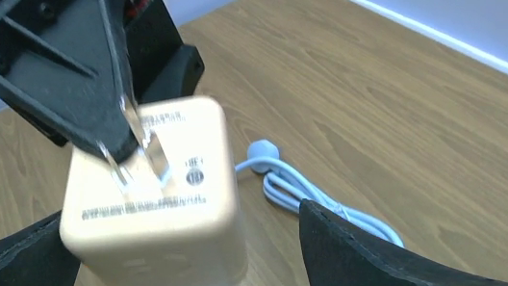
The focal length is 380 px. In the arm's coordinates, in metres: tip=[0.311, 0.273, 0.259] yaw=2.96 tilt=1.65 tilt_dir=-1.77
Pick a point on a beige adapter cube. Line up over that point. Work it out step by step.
Beige adapter cube: at (155, 237)
Spot straight below the gripper: (191, 211)
Offset right in the image ≈ -0.005 m
Offset up in the image ≈ -0.026 m
Image right, in the arm's axes = (cos(yaw), sin(yaw)) = (cos(2.96), sin(2.96)) = (-0.984, 0.181)
Image up, in the arm's axes = (-sin(yaw), cos(yaw)) = (-0.181, -0.984)
Move = offset right * image right + offset up * image up = -0.005 * (-0.984, 0.181) + (-0.026) * (-0.181, -0.984) = (0.010, 0.025) m
Target = tip + move = (0.311, 0.273) + (0.010, 0.025) = (0.321, 0.298) m
Length of the move = sqrt(0.010^2 + 0.025^2) = 0.027 m
Lined up already (within 0.02 m)? 0.027 >= 0.02, so no
